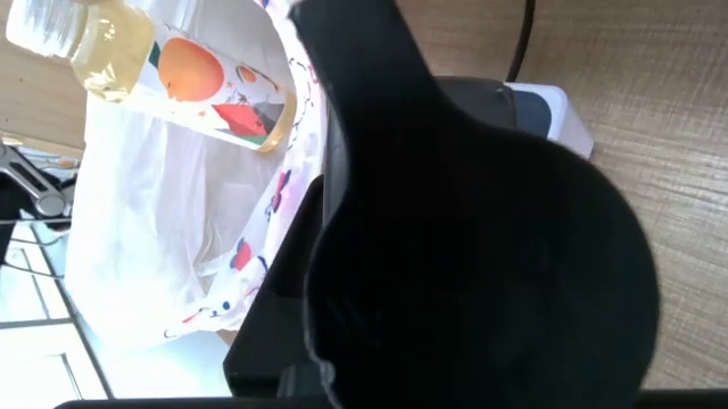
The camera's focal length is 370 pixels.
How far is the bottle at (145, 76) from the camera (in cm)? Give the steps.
Real size: about 6.3 cm
Opposite edges: (130, 107), (171, 26)
Apparent size = sqrt((171 - 130)^2 + (107 - 26)^2) = 91 px
Distance from the camera = focal length * real size / apparent size = 370 * 6.3 / 91 = 25.6 cm
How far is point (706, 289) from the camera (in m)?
0.146
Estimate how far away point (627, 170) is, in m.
0.171
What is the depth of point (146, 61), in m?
0.236
